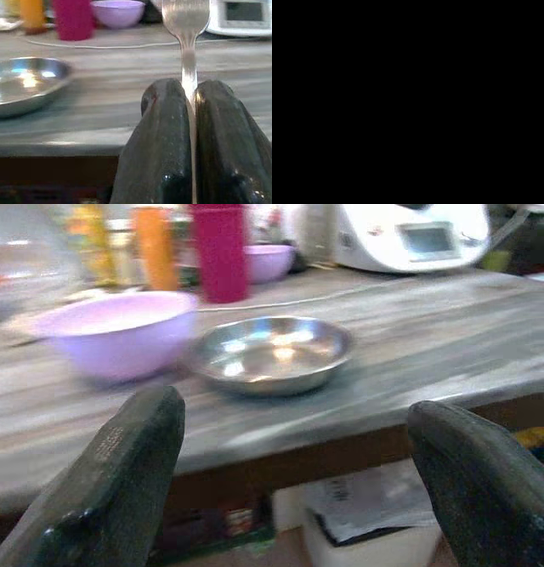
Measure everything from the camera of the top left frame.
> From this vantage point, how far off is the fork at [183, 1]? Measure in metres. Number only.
0.118
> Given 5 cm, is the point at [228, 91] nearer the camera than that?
Nope
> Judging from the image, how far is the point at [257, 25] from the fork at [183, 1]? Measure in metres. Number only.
0.553
